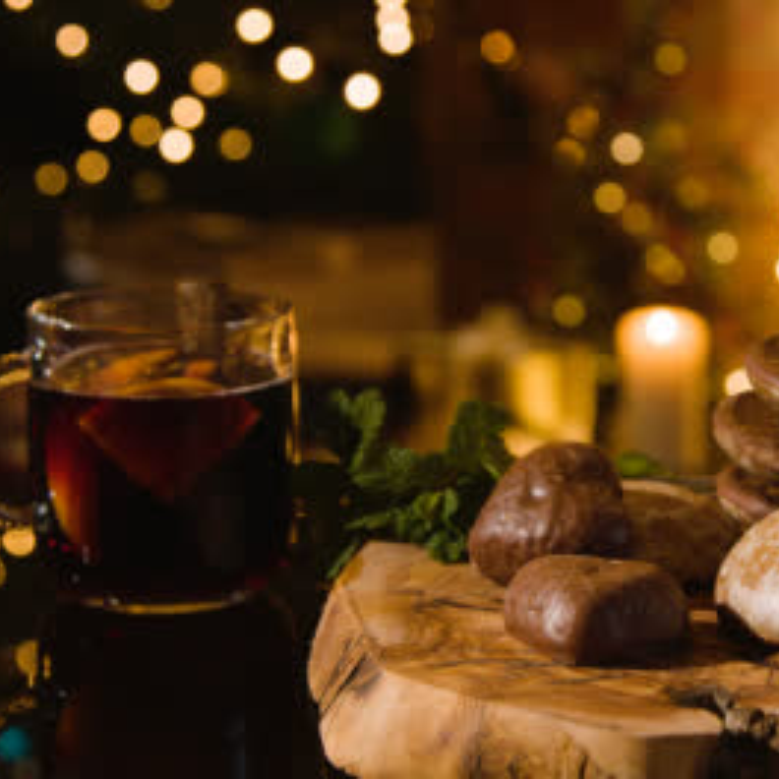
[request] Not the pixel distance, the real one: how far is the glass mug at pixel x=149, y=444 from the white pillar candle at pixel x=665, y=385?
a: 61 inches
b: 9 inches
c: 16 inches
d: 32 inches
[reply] c: 16 inches
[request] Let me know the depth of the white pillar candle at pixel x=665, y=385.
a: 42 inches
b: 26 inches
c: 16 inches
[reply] a: 42 inches
